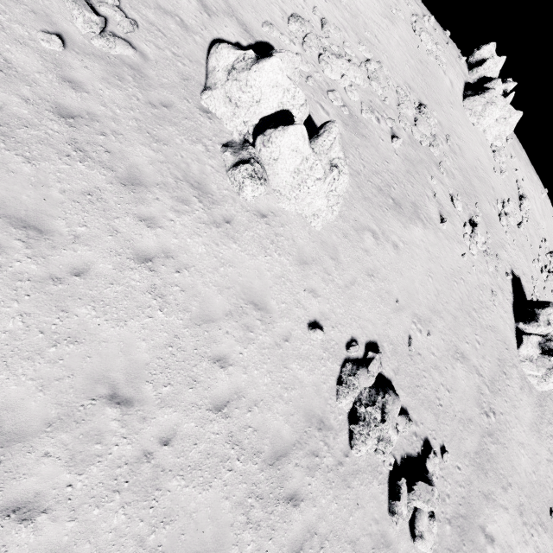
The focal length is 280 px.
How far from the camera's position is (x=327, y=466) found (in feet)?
27.3

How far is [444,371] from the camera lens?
13.8 metres

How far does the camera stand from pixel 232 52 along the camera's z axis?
9.13m

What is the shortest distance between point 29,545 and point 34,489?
0.79 metres

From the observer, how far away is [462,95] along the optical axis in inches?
1035

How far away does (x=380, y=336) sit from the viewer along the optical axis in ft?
38.2

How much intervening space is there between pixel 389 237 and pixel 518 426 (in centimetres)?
1501

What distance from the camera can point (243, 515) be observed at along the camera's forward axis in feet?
21.5

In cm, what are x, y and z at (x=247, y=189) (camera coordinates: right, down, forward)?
(-94, -283, 902)

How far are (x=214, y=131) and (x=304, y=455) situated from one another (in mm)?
10730

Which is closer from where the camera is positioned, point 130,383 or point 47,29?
point 130,383

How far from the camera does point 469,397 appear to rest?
14602 millimetres

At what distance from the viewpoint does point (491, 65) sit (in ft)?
91.5

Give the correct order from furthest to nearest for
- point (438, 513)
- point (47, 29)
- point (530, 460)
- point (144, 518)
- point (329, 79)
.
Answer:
point (530, 460)
point (329, 79)
point (438, 513)
point (47, 29)
point (144, 518)

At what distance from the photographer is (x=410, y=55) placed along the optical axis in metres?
21.9

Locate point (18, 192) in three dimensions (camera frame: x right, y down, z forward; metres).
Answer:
(-5.51, -1.80, 5.91)

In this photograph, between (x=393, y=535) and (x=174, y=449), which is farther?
(x=393, y=535)

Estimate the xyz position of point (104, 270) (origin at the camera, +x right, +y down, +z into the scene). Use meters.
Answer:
(-3.96, -0.13, 6.36)

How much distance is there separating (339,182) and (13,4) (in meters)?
10.1

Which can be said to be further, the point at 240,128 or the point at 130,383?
the point at 240,128

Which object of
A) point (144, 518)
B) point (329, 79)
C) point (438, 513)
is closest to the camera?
point (144, 518)

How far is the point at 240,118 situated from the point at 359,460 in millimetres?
12305

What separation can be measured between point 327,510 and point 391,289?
29.2 ft
